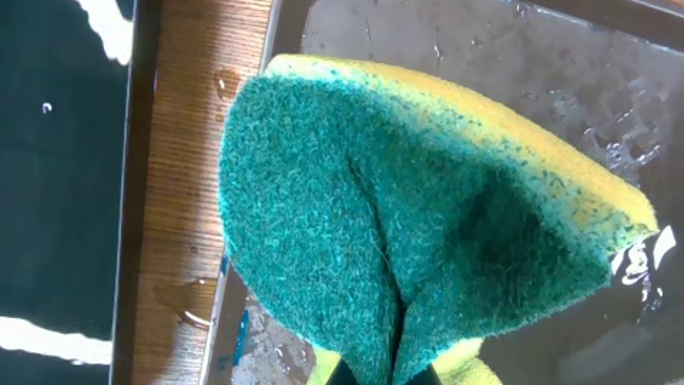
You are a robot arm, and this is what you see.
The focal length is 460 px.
Please tell me the depth of the wet tray seen at (671,111) as seen from the camera. Measure in inches. Answer: 8.4 inches
Distance to the glossy black container seen at (16,168) exceeds distance to the spot at pixel (418,318) by how much? Measure in inches. Answer: 5.4 inches
How far does the camera sit from the spot at pixel (205,69)? Measure in inches. Answer: 8.5 inches
Which of these two is further from the camera: the spot at pixel (12,322), the spot at pixel (455,301)? Answer: The spot at pixel (12,322)
